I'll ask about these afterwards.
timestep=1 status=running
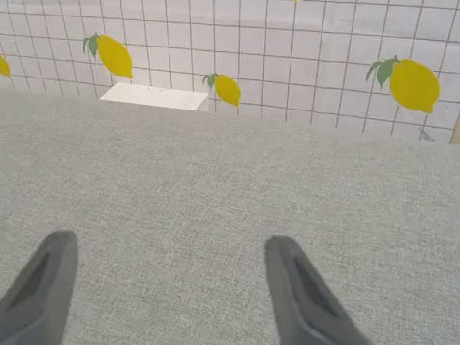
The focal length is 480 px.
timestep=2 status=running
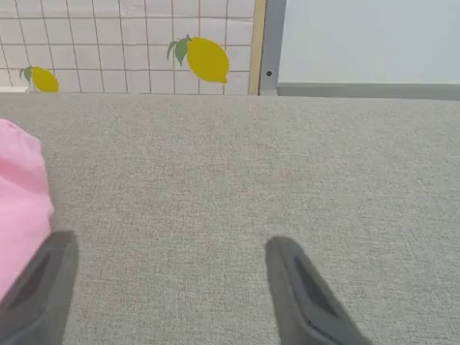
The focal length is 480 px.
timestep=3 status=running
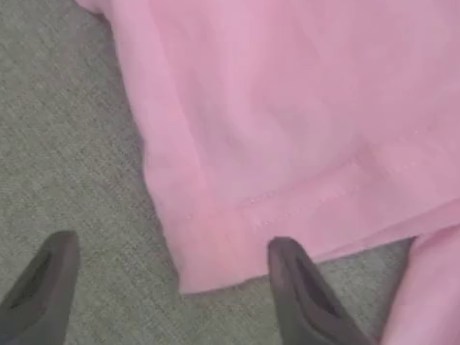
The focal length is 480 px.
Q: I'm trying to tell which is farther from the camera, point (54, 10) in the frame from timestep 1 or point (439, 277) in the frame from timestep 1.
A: point (54, 10) in the frame from timestep 1
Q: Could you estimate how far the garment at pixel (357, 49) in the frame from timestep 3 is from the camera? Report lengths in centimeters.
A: 14
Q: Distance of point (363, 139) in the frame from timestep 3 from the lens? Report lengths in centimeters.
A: 14
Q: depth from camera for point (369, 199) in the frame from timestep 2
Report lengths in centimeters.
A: 32
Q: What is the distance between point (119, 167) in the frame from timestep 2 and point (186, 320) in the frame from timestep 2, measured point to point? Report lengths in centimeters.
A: 14
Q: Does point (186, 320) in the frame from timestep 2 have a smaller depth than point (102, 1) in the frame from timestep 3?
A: nope
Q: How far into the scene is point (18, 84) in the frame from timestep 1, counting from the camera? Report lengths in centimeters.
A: 116
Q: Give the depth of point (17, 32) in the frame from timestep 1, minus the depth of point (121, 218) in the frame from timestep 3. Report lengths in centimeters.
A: 94
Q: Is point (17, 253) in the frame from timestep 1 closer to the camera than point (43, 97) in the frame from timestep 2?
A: yep
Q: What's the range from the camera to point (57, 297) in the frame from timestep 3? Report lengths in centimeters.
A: 9
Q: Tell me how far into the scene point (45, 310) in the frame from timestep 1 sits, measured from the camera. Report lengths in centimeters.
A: 8
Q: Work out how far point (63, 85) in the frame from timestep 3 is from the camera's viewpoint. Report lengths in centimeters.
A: 15
